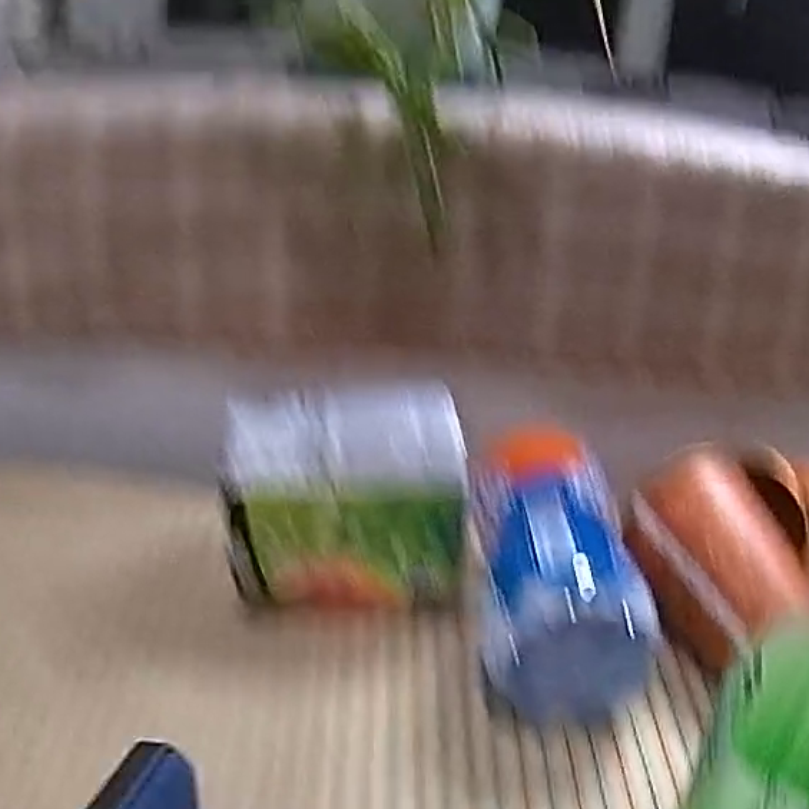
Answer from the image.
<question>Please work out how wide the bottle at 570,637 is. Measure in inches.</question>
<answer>Probably around 2.3 inches.</answer>
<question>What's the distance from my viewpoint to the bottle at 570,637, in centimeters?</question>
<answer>The bottle at 570,637 sits about 29.9 centimeters away.</answer>
